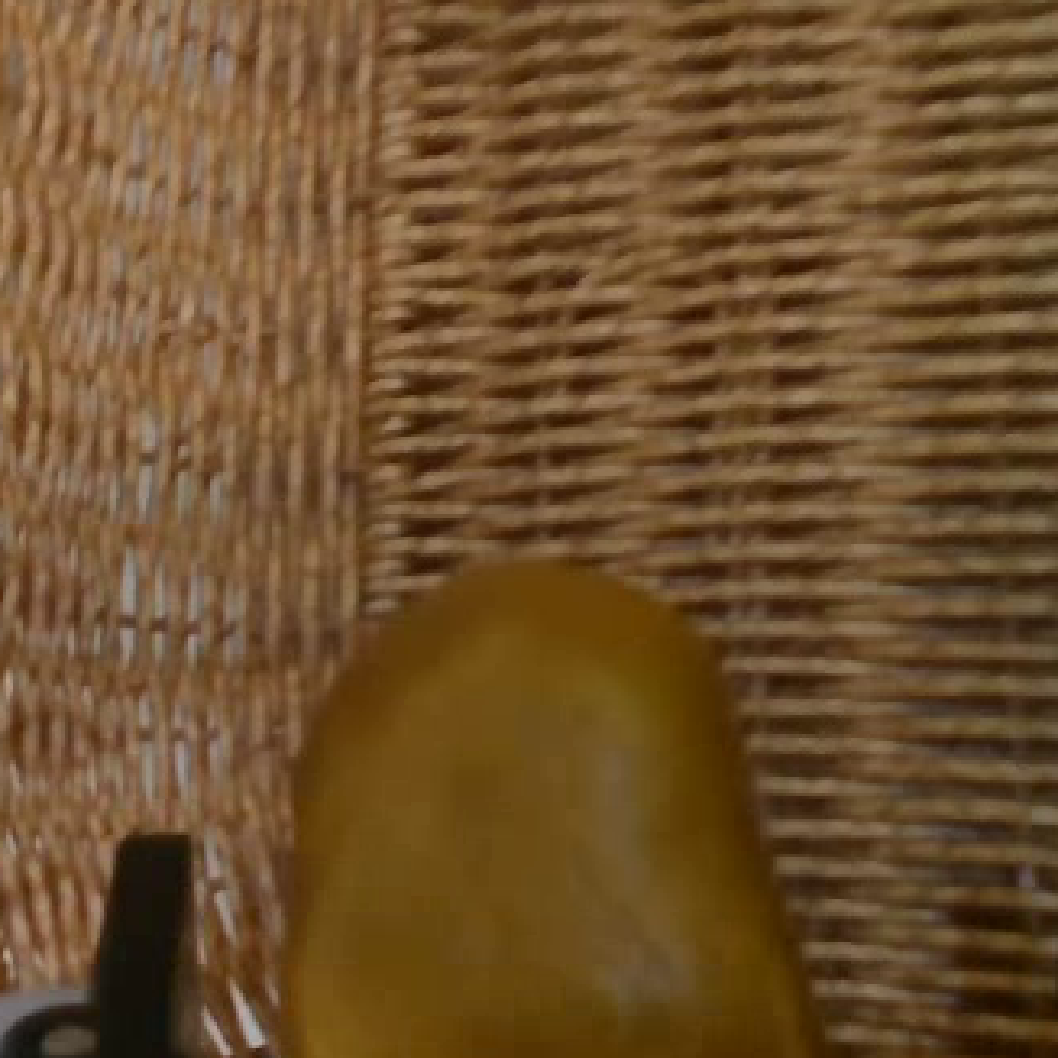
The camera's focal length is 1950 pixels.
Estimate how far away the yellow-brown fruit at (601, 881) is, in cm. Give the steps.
Physical size ≈ 5.2 cm
Edge pixels: (296, 901), (770, 870)
Size in pixels = √((770 - 296)² + (901 - 870)²) = 475 px
Distance from the camera = focal length × physical size / size in pixels = 1950 × 5.2 / 475 = 21.3 cm
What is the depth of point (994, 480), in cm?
24.6
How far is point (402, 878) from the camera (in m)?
0.214
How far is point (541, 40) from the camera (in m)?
0.284
